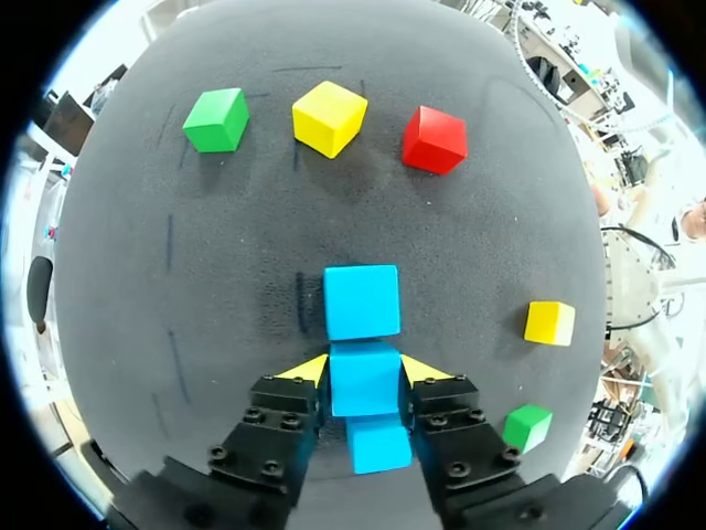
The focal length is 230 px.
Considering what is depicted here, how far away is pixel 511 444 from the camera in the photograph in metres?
0.120

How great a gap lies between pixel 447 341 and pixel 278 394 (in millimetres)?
102

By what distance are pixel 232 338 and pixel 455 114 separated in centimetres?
22.9

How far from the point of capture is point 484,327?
0.449 feet

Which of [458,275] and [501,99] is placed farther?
[501,99]

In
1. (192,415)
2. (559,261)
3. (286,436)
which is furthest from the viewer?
(559,261)

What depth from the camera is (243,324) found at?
0.110 m

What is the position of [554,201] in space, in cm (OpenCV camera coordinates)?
(19.2, -6.9, 16.8)

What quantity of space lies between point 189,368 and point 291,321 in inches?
2.95

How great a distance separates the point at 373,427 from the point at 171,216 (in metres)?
0.165

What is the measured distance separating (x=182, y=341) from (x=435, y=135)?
0.188m

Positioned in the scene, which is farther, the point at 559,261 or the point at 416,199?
the point at 559,261

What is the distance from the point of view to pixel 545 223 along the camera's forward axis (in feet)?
0.527

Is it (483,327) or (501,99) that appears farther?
(501,99)

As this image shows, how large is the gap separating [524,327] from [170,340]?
245mm

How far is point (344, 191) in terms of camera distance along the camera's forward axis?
0.128m

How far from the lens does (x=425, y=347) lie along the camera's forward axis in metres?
0.128

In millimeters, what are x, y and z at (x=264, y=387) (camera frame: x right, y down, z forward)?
(-36, 42, 70)

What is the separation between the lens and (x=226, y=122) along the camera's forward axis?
9.2cm

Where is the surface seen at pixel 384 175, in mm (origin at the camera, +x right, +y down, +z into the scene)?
(12, -58, 133)

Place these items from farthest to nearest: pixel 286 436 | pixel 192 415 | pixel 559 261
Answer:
pixel 559 261 → pixel 192 415 → pixel 286 436

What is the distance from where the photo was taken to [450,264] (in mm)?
136

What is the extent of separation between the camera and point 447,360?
130mm
